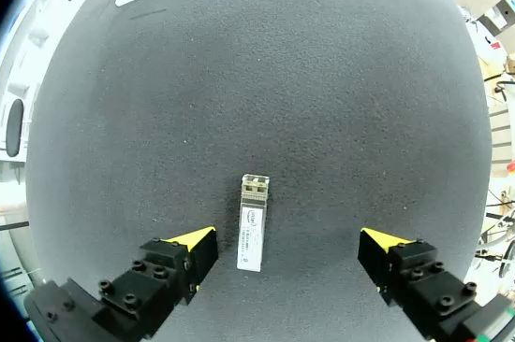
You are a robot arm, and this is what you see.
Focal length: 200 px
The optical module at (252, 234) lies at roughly 4 in from the camera.
